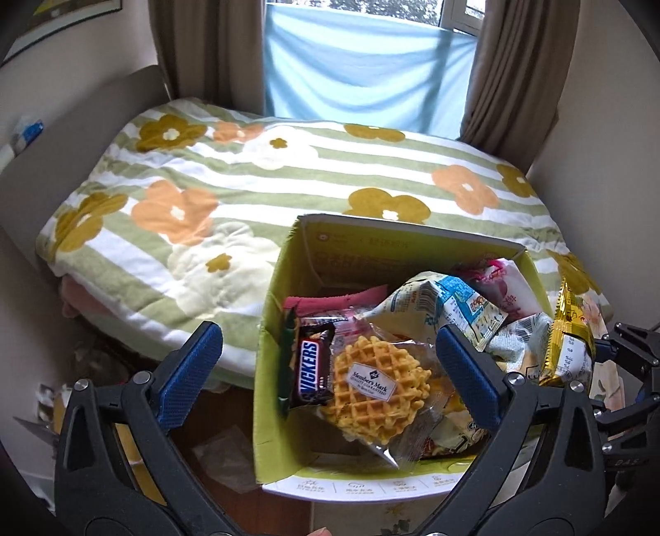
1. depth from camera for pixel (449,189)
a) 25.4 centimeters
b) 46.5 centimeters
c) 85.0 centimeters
c)
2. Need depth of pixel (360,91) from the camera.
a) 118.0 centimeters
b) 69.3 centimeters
a)
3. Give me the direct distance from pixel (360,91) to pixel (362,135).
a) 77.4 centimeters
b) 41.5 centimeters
b)
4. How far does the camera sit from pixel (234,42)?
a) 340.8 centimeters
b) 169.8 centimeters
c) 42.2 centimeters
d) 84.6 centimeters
d)
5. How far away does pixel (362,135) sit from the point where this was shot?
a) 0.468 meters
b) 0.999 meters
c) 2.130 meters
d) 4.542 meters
b)
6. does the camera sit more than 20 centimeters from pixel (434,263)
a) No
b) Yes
b)
